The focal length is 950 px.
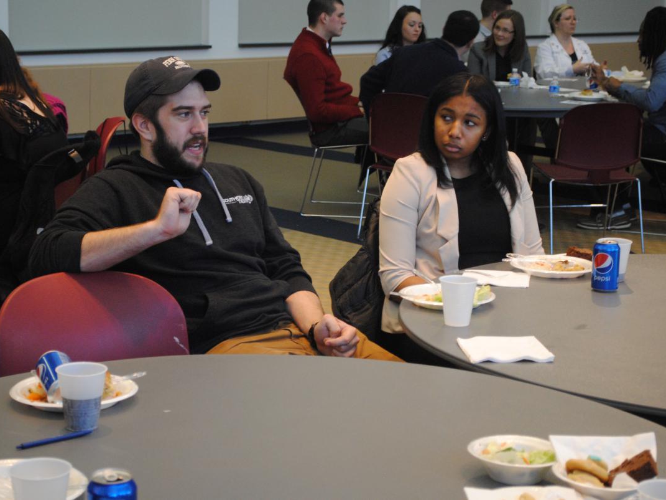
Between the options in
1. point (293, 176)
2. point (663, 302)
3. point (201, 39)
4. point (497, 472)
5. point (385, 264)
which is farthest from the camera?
point (201, 39)

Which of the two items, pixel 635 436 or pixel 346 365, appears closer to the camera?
pixel 635 436

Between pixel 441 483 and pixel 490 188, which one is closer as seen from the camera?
pixel 441 483

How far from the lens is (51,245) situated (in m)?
2.15

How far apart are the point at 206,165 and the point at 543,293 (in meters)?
0.96

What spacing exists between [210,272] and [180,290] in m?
0.09

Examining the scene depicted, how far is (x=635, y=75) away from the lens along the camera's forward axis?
7.73 m

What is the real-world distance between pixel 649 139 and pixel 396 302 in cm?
440

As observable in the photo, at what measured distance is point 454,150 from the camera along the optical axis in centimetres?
289

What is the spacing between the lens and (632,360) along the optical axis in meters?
1.86

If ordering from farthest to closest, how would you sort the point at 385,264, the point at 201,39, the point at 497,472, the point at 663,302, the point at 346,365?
the point at 201,39 → the point at 385,264 → the point at 663,302 → the point at 346,365 → the point at 497,472

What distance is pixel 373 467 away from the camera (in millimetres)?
1335

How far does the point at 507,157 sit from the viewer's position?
2.96 m

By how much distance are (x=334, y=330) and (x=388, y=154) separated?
11.4 feet

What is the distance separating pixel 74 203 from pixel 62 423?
37.1 inches

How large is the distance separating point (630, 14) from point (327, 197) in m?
8.70

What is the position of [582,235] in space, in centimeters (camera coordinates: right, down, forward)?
(161, -9, 614)

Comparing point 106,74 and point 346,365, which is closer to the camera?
point 346,365

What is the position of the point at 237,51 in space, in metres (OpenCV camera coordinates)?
(-1.00, -2.07, 9.89)

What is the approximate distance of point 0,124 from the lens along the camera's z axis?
3606 millimetres

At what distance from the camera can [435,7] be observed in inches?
459

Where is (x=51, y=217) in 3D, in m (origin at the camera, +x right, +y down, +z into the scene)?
(-1.07, -0.12, 3.58)

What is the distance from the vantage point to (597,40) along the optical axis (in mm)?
13565
